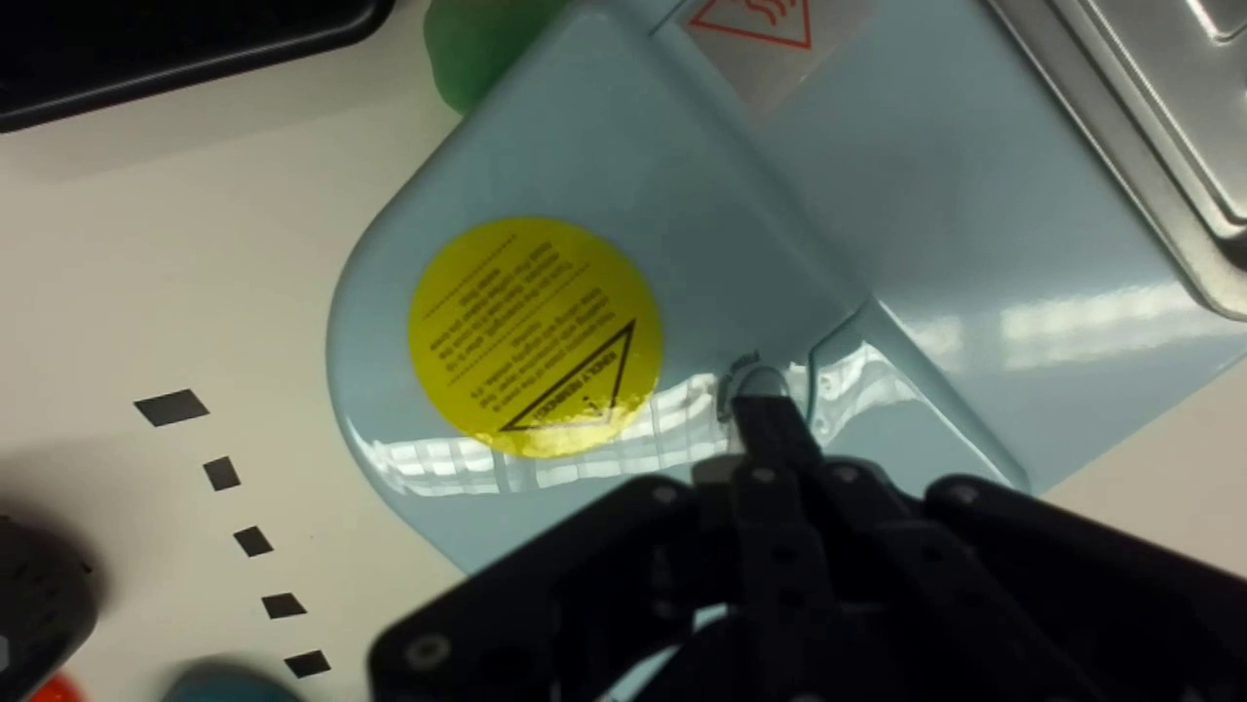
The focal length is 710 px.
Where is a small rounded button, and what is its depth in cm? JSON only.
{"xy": [760, 384], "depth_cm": 17.9}
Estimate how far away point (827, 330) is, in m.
0.18
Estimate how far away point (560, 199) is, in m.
0.17
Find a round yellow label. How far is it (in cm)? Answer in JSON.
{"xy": [537, 335], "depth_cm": 18.0}
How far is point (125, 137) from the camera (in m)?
0.37
